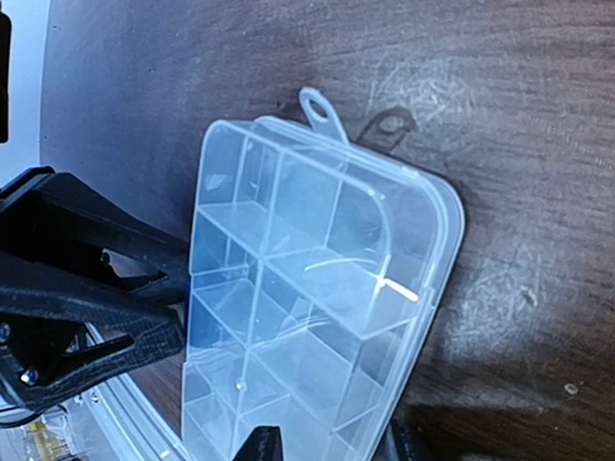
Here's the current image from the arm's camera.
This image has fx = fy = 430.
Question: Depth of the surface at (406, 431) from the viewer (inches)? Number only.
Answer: 3.4

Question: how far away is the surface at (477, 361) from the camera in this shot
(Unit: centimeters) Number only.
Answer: 7.8

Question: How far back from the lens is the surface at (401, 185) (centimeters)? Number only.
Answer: 8.5

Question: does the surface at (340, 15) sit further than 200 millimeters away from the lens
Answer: No

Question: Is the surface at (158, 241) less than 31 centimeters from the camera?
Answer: Yes

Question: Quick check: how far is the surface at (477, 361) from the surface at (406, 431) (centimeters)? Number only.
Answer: 2.3

